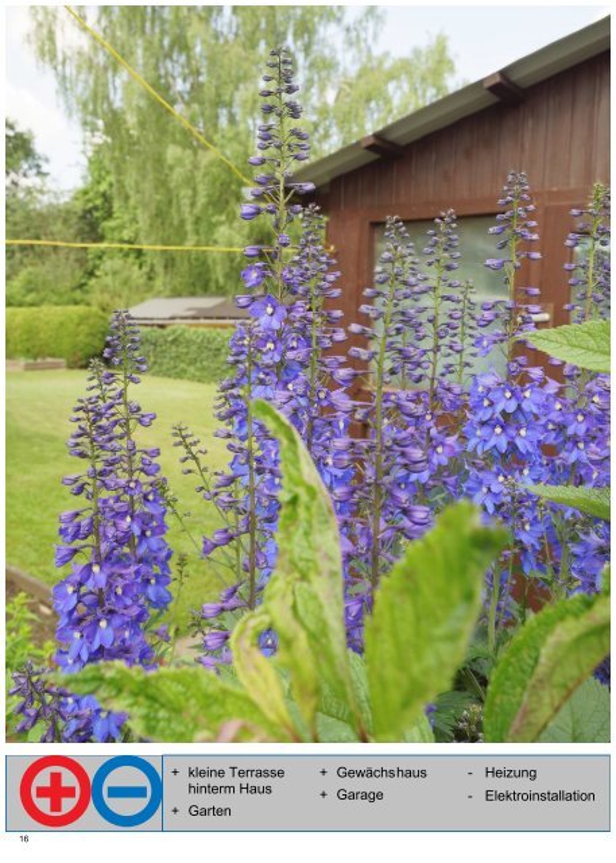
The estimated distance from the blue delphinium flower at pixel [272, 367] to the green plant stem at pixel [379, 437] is 0.21 meters.
